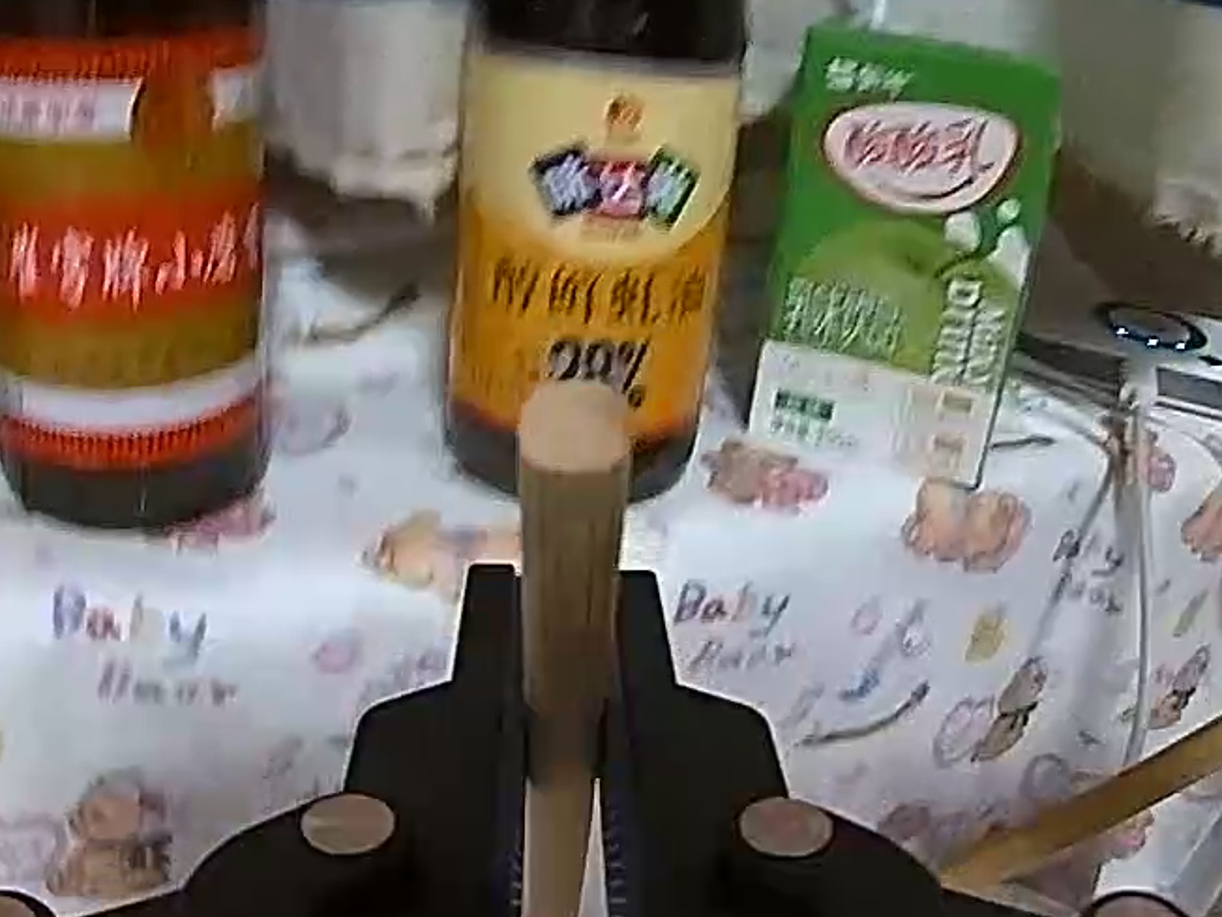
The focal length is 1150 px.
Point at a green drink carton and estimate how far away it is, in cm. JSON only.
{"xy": [921, 147], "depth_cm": 26.2}
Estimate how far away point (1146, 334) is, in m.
0.338
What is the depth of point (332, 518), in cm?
24.2
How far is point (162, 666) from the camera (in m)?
0.208
